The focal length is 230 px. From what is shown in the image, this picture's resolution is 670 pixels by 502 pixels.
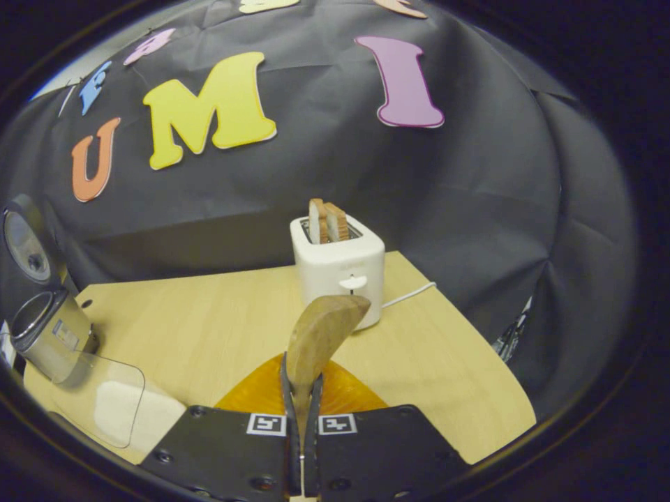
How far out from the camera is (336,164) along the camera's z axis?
17.85 inches

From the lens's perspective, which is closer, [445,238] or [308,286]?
[308,286]

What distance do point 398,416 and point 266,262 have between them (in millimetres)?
551

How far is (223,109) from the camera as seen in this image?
37.7 cm

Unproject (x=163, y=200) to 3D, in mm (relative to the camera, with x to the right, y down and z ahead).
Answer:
(-427, -164, 458)

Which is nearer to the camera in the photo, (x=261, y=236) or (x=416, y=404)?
(x=416, y=404)

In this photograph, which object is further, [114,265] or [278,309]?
[114,265]

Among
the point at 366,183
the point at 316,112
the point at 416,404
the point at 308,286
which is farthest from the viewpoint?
the point at 366,183

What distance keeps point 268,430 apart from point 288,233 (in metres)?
0.500

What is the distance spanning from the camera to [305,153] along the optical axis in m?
0.435

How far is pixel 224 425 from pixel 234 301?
434mm

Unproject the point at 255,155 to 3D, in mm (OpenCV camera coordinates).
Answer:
(-158, -237, 434)

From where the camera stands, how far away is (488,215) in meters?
0.488

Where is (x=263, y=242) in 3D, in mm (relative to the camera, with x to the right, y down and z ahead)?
(-172, -25, 540)

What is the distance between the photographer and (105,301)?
41.3cm

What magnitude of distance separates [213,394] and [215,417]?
252 mm

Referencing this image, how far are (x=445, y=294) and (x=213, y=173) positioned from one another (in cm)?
68.5

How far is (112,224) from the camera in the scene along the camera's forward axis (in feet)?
1.497

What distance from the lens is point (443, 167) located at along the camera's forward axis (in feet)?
1.509

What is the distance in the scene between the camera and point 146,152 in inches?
15.78

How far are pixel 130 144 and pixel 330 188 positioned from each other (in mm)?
589

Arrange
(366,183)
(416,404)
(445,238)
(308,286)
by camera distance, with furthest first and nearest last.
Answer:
(445,238), (366,183), (308,286), (416,404)

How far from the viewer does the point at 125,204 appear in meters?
0.443
